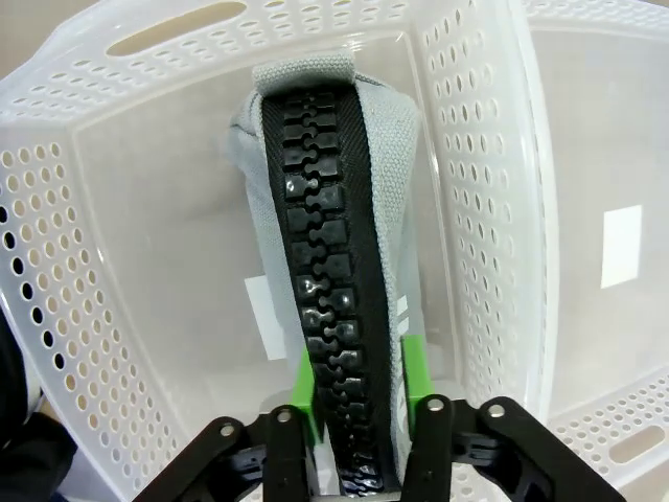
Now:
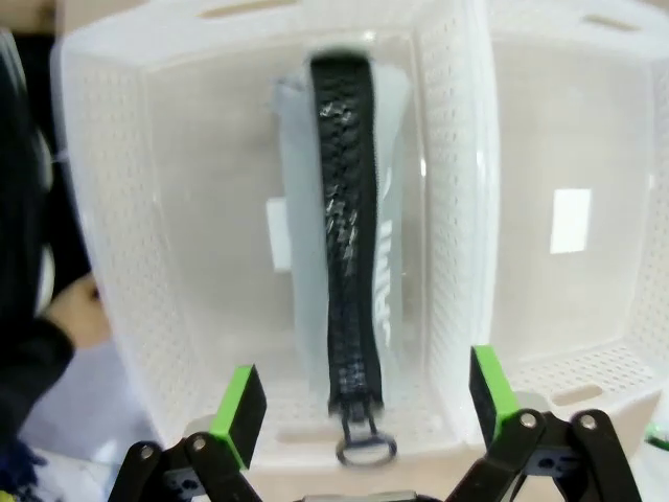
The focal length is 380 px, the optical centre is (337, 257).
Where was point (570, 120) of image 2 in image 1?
[614, 122]
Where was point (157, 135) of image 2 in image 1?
[102, 208]
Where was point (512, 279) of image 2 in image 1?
[560, 326]
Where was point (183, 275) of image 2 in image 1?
[163, 369]
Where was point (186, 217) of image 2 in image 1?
[153, 303]
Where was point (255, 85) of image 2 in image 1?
[210, 128]
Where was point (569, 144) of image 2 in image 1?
[615, 153]
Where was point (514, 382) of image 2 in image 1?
[566, 437]
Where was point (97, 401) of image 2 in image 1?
hidden
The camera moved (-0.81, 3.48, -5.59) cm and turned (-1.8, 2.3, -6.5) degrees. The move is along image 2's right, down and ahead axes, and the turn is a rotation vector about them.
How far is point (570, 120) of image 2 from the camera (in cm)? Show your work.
In image 1: (614, 122)
Lens distortion: too large to triangulate
Estimated depth ~ 22.8 cm
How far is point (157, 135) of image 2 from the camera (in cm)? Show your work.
In image 1: (102, 208)
Lens distortion: too large to triangulate
Estimated depth ~ 22.4 cm
